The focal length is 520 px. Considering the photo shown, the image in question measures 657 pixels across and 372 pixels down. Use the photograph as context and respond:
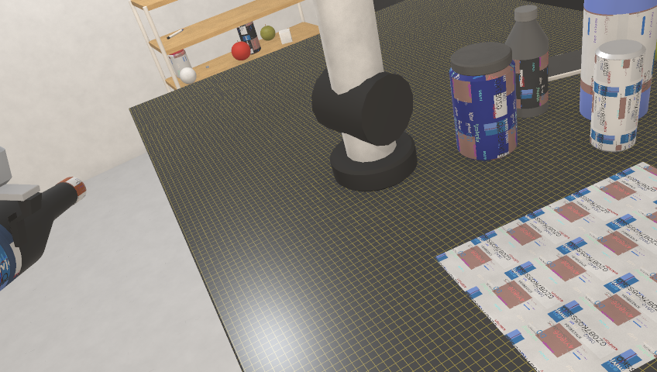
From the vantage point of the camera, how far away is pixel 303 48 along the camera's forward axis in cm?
129.6

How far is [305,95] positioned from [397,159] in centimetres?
39.5

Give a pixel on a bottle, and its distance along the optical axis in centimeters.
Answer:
[529, 62], 73.8 centimeters

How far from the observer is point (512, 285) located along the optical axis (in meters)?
0.53

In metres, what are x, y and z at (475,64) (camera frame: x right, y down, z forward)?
(0.183, -0.151, 0.644)

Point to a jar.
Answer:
(484, 100)

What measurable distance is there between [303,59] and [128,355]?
957mm

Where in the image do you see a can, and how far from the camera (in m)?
(617, 94), 0.623 m

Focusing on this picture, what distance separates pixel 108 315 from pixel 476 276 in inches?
55.04

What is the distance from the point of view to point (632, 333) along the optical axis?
1.495 ft

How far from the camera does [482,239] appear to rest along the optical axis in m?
0.59

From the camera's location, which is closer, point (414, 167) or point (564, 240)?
point (564, 240)

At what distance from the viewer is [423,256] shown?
594 millimetres

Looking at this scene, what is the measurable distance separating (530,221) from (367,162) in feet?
0.75

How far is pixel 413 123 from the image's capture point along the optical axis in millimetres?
854

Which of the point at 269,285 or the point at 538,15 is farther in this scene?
the point at 538,15

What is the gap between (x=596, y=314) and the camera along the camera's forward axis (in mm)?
480

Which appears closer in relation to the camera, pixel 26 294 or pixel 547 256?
pixel 547 256

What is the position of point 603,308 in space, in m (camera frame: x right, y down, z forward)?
(0.257, 0.115, 0.483)

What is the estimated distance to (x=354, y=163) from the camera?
2.383 feet
